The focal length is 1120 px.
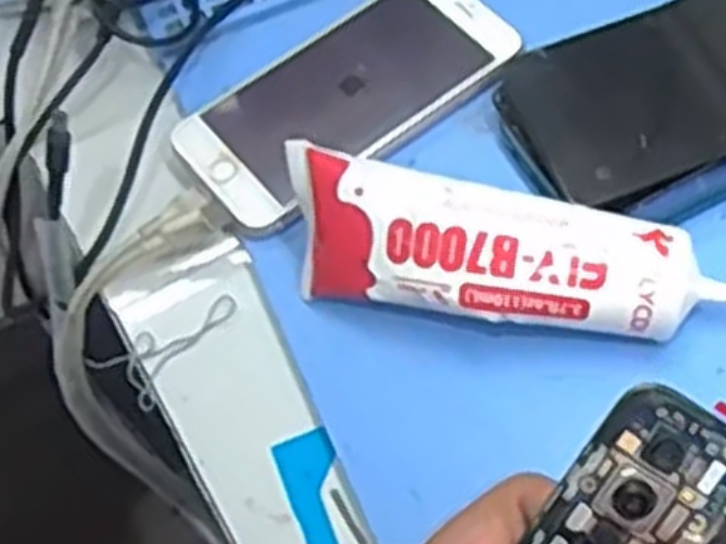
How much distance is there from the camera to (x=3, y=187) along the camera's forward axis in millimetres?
479

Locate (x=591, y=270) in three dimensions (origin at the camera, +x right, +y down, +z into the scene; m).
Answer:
(0.075, -0.001, 0.363)

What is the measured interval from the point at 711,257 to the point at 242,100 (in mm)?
195

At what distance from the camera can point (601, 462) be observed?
0.237 metres

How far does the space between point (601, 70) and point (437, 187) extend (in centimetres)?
9.4

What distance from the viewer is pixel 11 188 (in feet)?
1.574

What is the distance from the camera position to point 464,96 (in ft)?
1.457

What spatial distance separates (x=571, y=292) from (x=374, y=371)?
0.079 meters

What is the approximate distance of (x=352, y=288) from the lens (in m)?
0.390

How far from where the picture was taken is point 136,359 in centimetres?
41.4

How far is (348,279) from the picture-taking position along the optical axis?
0.390m

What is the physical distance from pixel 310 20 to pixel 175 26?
0.059 metres

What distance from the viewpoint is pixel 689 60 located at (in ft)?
1.401

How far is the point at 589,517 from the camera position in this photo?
0.239m

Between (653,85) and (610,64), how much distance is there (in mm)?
19

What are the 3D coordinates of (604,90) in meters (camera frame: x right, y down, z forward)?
(0.093, -0.070, 0.423)

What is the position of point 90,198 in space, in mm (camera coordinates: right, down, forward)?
(-107, -30, 467)
